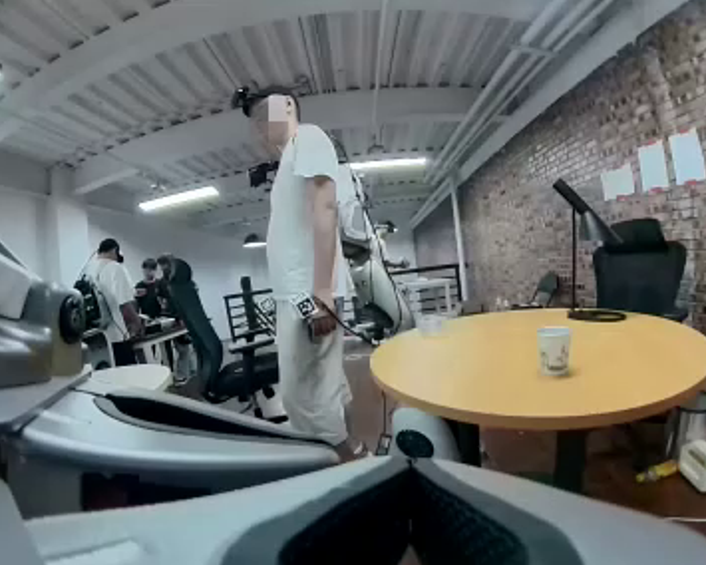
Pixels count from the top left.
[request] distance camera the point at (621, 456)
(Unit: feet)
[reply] 3.1 ft
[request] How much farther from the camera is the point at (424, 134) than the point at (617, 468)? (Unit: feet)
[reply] 10.1 ft
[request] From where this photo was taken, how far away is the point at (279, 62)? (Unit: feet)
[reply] 8.3 ft
